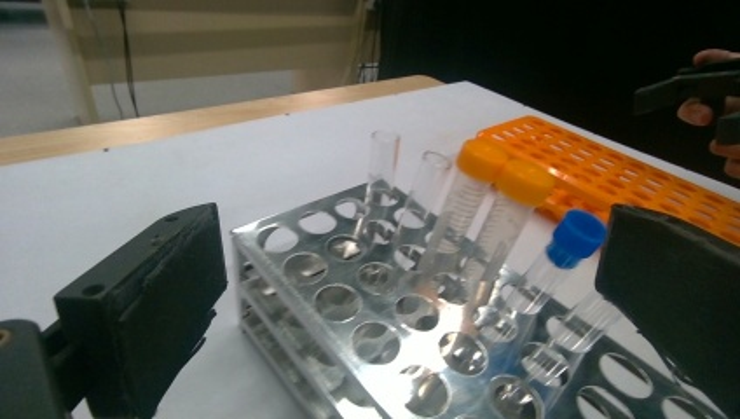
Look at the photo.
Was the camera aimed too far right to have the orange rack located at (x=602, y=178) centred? No.
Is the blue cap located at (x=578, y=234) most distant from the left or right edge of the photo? Left.
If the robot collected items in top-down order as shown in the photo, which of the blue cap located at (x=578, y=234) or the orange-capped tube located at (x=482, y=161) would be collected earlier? The orange-capped tube.
